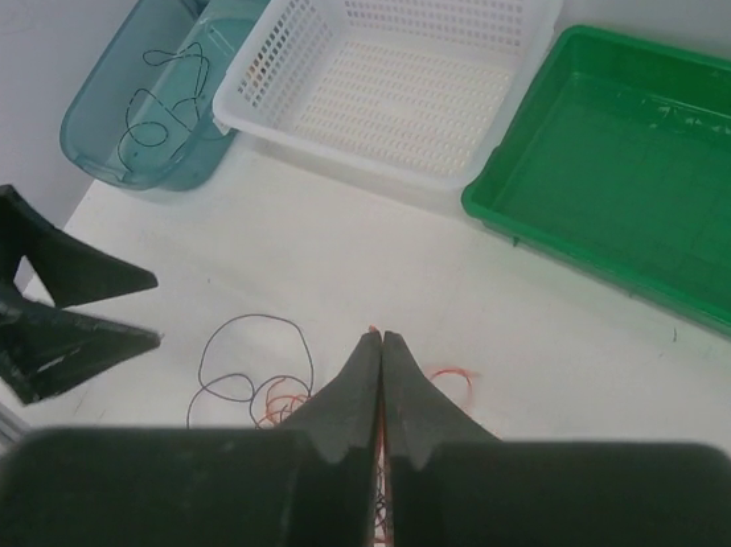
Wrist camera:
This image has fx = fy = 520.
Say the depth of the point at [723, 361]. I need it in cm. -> 46.8 cm
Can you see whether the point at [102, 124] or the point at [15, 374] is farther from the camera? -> The point at [102, 124]
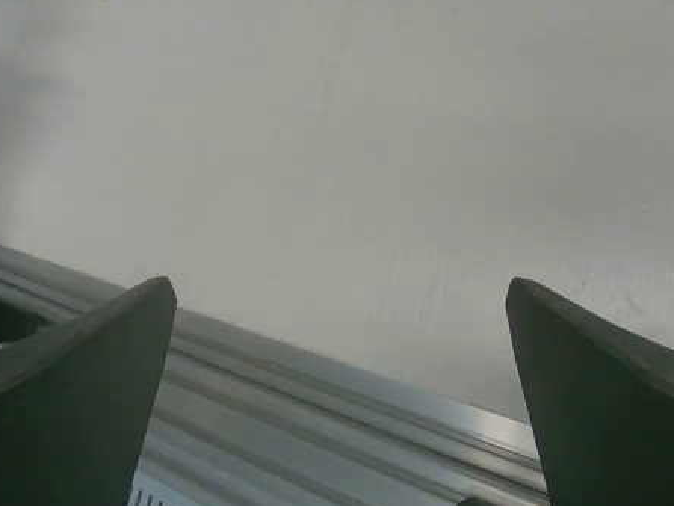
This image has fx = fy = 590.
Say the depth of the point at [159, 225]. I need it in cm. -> 50.4 cm
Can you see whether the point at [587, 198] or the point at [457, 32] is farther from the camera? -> The point at [457, 32]
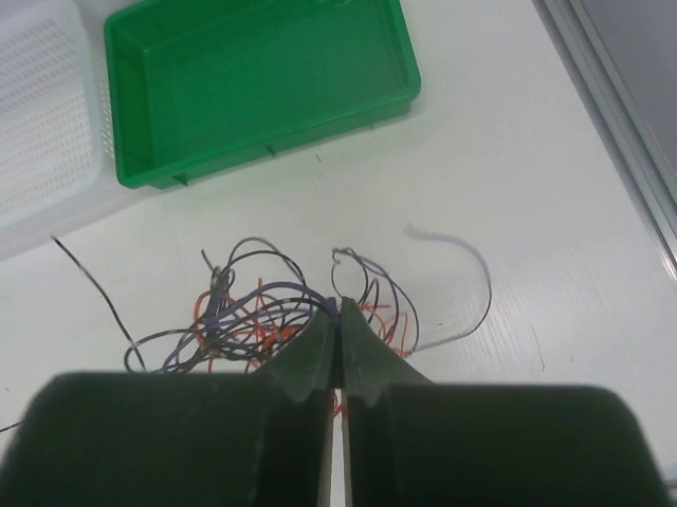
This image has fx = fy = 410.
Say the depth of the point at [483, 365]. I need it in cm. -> 43.4 cm
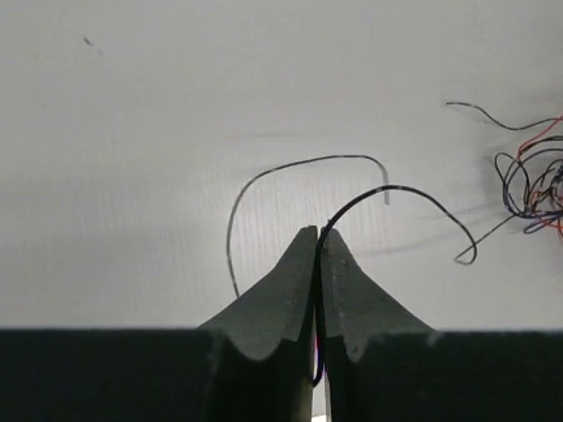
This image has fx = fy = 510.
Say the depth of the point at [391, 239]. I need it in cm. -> 38.2 cm
